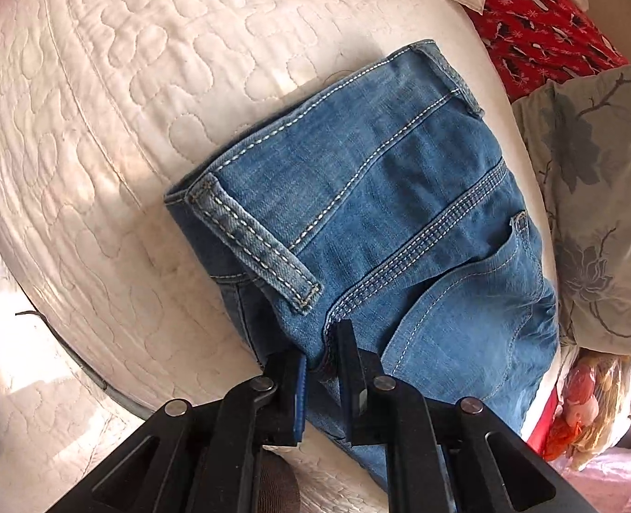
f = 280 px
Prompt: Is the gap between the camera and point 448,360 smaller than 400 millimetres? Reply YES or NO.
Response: YES

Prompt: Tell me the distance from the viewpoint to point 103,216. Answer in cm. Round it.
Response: 10 centimetres

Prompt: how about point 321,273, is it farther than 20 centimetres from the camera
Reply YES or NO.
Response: NO

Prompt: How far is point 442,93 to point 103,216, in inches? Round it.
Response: 7 inches

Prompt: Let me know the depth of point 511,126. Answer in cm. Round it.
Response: 30 centimetres

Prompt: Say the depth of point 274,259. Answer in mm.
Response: 100 millimetres

